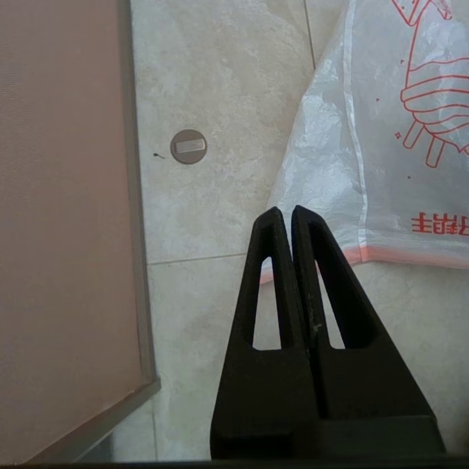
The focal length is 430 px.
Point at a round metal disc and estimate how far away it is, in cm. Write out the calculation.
Position in the image: (187, 142)
Edge pixels: (170, 146), (206, 146)
Size in pixels = 206 - 170 = 36 px
Real size: about 5.8 cm
Distance from the camera = focal length * real size / size in pixels = 430 * 5.8 / 36 = 69.3 cm
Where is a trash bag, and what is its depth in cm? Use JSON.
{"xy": [390, 165], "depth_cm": 57.4}
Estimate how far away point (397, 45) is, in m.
0.526
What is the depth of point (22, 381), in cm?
33.0
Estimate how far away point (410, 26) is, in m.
0.517
